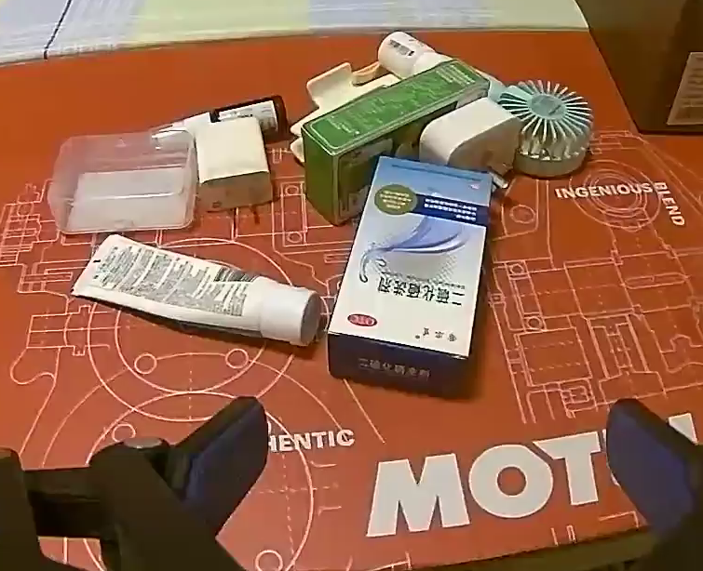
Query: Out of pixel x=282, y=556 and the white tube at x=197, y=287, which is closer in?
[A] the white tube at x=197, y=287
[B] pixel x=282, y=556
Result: B
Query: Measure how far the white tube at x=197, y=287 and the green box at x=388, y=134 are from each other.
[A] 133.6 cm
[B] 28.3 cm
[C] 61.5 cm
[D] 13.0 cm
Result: D
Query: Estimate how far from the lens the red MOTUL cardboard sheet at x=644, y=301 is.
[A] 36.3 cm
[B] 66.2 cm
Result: A
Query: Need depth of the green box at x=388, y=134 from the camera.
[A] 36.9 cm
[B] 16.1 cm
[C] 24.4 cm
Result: A
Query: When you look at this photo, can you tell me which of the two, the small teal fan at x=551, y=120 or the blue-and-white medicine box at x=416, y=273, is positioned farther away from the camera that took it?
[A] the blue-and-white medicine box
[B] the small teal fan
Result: B
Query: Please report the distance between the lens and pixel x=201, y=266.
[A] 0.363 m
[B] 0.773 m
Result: A
